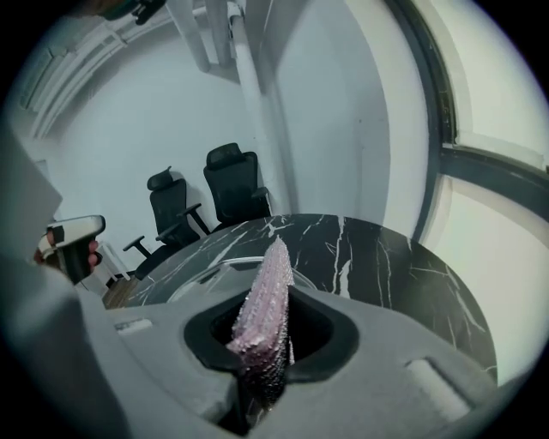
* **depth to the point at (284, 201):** 95 centimetres
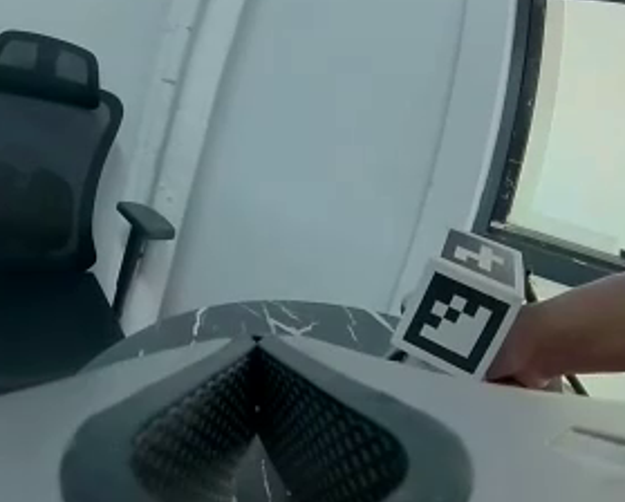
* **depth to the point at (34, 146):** 72 centimetres
